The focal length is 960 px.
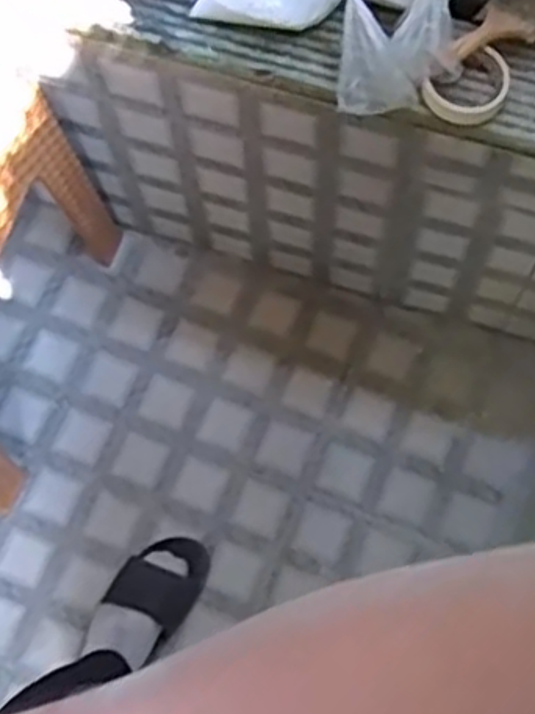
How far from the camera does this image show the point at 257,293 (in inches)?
61.52

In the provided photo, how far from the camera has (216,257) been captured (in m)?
1.590

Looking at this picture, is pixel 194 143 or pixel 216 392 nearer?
pixel 194 143

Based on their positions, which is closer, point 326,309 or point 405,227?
point 405,227

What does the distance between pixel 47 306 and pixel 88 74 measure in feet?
1.604

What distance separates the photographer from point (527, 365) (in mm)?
1514

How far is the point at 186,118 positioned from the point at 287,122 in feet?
0.459

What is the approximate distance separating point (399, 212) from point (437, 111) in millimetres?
226

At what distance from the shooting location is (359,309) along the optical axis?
1.546 meters

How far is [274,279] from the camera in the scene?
1.567m

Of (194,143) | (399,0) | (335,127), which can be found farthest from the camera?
(194,143)

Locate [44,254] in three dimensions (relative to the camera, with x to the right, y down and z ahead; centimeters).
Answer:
(-37.4, -17.2, 162.7)

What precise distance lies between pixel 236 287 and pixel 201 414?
0.718ft

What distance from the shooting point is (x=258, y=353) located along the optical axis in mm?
1539

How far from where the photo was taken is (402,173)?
1171mm

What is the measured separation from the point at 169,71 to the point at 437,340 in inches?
24.99

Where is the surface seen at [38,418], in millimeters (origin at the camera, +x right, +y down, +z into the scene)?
(-359, 97, 1521)

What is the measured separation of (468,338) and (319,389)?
251mm

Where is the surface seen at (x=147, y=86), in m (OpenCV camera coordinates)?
(-0.146, -0.330, 1.179)

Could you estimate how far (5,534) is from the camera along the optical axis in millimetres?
1466

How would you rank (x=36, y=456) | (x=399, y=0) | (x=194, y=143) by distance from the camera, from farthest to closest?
(x=36, y=456) > (x=194, y=143) > (x=399, y=0)

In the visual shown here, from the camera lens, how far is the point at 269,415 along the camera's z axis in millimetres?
1514

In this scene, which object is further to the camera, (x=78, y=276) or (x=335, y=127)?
(x=78, y=276)
